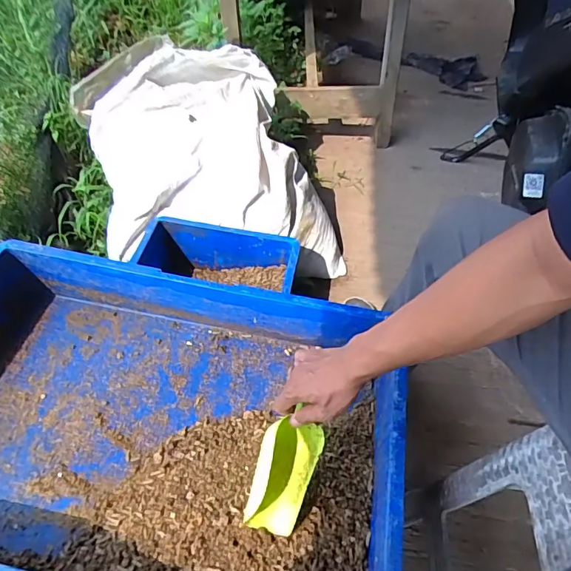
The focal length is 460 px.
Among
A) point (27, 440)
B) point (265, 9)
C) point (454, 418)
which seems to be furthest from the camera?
point (265, 9)

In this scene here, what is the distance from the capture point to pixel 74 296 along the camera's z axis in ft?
2.757

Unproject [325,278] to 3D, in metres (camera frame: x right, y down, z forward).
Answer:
(0.101, -0.018, 1.150)

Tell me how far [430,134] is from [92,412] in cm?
144.7

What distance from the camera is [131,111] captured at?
1.068 meters

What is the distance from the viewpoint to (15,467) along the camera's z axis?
0.656 metres

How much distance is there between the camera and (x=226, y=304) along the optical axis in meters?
0.769

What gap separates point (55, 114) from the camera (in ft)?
4.062

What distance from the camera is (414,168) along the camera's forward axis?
149.9cm

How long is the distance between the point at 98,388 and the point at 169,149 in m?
0.560

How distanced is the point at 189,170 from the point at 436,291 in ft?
2.522

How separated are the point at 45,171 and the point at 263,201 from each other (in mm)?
587

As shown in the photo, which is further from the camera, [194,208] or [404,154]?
[404,154]

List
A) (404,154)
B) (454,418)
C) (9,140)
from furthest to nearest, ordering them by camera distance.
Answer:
(404,154)
(9,140)
(454,418)

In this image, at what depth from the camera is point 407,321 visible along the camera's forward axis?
0.453 meters

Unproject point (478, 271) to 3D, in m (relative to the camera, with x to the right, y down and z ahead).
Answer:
(0.165, -0.012, 0.392)

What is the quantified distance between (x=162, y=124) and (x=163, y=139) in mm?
35

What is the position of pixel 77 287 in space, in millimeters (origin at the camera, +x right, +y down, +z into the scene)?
(-373, 3, 819)

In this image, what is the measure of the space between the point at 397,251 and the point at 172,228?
23.57 inches

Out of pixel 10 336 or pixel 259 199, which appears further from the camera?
pixel 259 199

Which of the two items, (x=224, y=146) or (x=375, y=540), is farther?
(x=224, y=146)

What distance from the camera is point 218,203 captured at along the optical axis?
109.4cm

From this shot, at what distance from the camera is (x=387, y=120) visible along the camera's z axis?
1456mm
